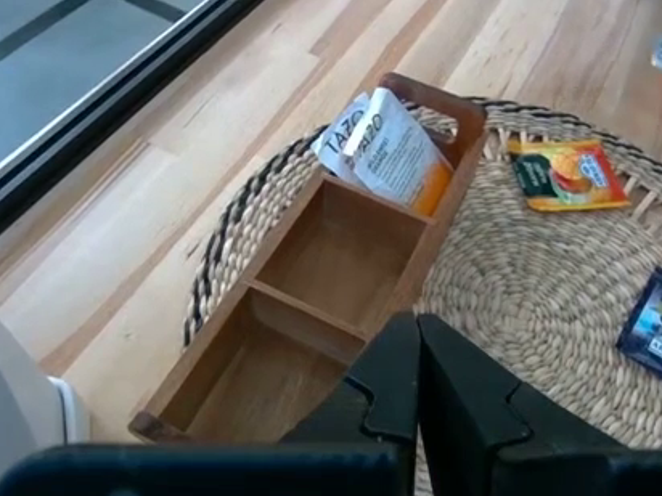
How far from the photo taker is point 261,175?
1.161ft

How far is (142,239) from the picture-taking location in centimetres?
33.1

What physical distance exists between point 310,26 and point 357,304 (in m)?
0.278

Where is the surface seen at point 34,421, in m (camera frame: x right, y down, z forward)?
(-0.104, 0.061, 0.192)

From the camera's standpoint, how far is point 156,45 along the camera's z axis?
0.414 m

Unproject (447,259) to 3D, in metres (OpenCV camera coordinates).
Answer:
(0.073, 0.007, 0.319)

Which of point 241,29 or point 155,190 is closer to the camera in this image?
point 155,190

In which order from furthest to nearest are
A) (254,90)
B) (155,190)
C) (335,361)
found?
(254,90) → (155,190) → (335,361)

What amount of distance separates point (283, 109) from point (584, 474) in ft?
1.255

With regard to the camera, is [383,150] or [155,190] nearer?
[383,150]

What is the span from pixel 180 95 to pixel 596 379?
34.6 centimetres

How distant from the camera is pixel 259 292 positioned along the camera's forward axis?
0.253 m

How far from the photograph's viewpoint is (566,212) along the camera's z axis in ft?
1.120

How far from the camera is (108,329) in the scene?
0.298m

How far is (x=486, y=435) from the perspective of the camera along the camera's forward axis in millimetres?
60

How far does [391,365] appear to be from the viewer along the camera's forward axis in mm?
79

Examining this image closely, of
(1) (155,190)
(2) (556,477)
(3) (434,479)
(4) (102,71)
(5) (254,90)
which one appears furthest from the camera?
(4) (102,71)

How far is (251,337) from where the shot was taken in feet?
0.909

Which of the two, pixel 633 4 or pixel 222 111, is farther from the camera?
pixel 633 4

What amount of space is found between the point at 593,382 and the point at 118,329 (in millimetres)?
265

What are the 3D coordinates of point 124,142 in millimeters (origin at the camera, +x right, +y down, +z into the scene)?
(-143, -74, 377)

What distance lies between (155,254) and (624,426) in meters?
0.284

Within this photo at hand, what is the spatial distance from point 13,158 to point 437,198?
26.9 cm
